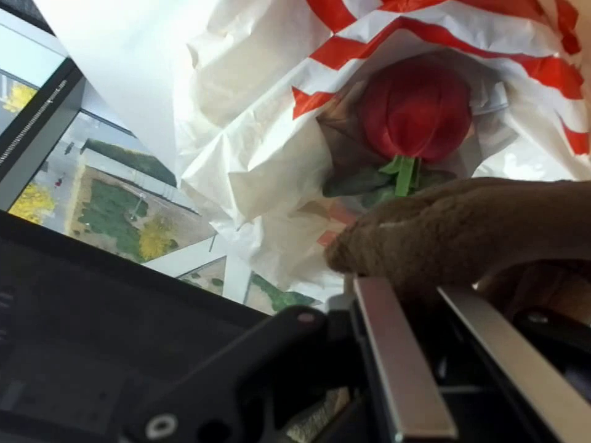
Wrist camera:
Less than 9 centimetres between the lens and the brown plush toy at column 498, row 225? Nope
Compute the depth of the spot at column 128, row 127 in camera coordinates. 46.5 centimetres
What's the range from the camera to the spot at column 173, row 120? 44.1 centimetres
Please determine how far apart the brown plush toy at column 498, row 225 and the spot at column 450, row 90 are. 21.6 centimetres
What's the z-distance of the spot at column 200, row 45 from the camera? 35.9 centimetres
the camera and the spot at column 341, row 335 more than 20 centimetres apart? Nope
